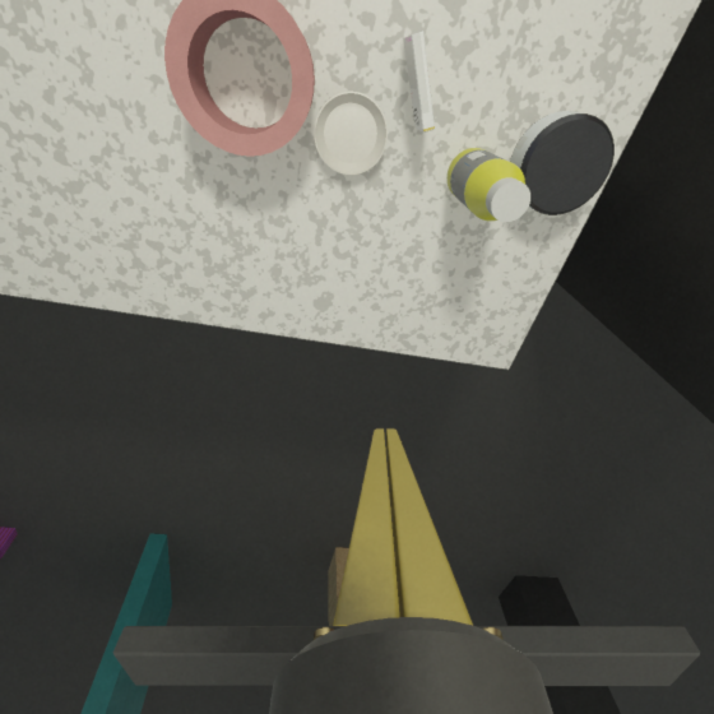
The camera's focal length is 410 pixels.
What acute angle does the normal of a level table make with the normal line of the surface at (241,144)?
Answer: 0 deg
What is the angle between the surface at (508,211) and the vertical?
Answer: 90 deg
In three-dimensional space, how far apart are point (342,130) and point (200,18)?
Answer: 13.1 centimetres
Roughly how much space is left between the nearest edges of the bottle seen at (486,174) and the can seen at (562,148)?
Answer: 1.2 centimetres
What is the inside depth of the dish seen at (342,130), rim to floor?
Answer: 0.8 centimetres
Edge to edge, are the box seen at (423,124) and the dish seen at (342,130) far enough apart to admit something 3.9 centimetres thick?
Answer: no
